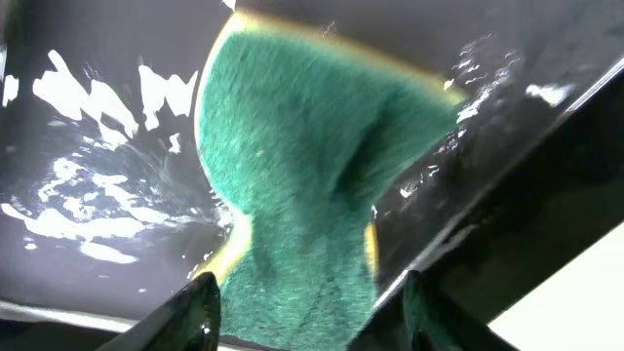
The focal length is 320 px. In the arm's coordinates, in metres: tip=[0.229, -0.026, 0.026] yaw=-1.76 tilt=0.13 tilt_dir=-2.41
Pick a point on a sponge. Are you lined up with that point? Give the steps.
Sponge: pixel (322, 115)
Spot straight below the gripper: (300, 215)
Offset right in the picture ≈ 0.005 m
Offset up in the picture ≈ 0.047 m
Picture right, in the arm's axes = (cos(yaw), sin(yaw)) = (cos(-1.76), sin(-1.76)) = (-0.188, -0.982)
Picture up, in the arm's axes = (-sin(yaw), cos(yaw)) = (0.982, -0.188)
Move = offset right * picture right + offset up * picture up = 0.005 * (-0.188, -0.982) + 0.047 * (0.982, -0.188) = (0.045, -0.014) m
New position = tip + move = (0.229, -0.026) + (0.045, -0.014) = (0.274, -0.040) m
Distance to move = sqrt(0.045^2 + (-0.014)^2) = 0.047 m
Lined up (within 0.02 m)? 0.047 >= 0.02, so no
